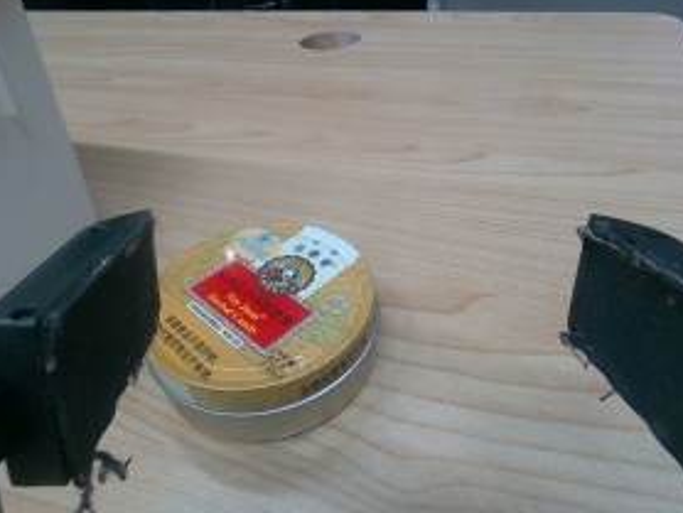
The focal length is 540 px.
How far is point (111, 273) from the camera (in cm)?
7.5
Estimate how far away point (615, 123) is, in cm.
27.5
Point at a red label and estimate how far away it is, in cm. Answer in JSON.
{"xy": [264, 312], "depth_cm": 15.4}
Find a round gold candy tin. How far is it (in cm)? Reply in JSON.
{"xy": [259, 359], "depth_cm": 14.0}
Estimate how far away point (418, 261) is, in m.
0.202
